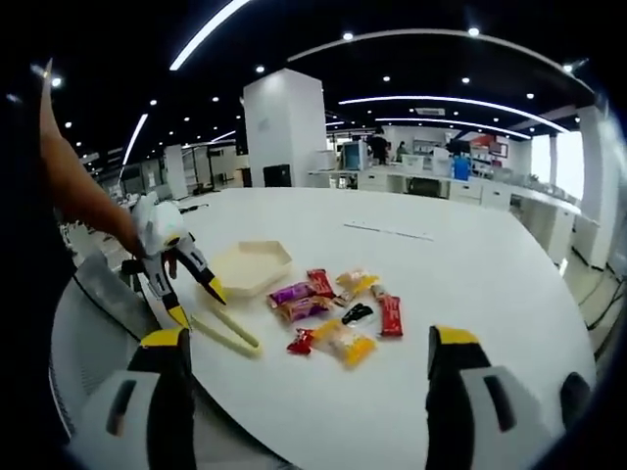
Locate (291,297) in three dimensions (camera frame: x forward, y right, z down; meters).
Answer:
(0.329, -0.029, 0.094)

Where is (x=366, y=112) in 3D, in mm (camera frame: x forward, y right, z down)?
(5534, 1854, -4128)

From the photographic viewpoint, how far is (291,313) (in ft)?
0.93

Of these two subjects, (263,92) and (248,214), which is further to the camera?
(263,92)

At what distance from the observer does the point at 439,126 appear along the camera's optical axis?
512.1 cm

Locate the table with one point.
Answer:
(470, 274)

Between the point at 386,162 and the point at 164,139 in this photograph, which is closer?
the point at 386,162

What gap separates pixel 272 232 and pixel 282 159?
271.5 centimetres

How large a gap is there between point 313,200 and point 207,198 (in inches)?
40.05

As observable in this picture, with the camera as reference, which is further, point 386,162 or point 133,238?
point 386,162

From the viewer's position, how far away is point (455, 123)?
4.74m

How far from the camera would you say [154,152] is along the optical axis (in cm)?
479.1

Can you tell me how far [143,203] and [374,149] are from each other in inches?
184.94

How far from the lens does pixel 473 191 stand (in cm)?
169.2

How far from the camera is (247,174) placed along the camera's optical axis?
374.5cm

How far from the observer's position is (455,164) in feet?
6.13

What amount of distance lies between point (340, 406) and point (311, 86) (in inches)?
156.90

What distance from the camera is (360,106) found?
5243mm
